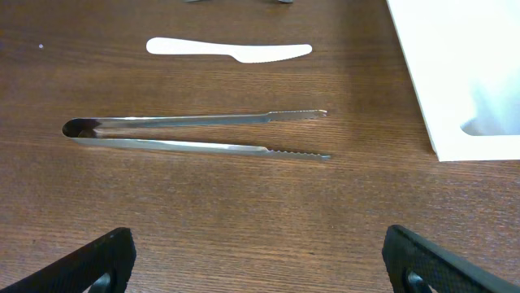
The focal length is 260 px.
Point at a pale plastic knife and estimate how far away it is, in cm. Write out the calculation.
Position in the image: (163, 45)
Endpoints: (146, 47), (303, 54)
Apparent span = √((303 − 146)² + (54 − 47)²) = 157 px
Physical span ≈ 17.1 cm
Distance = focal length × physical span ÷ apparent span = 260 × 17.1 ÷ 157 = 28.3 cm
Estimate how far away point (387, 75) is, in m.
0.238
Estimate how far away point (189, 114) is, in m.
0.241
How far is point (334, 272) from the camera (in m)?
0.172
